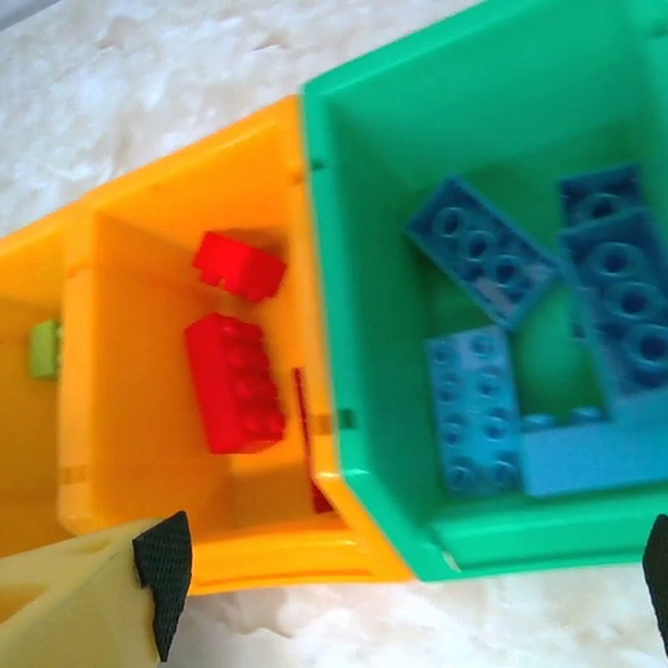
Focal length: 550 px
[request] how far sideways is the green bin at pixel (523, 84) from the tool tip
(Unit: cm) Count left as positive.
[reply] -4.1
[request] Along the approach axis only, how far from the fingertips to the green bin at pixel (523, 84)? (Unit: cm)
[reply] 15.1
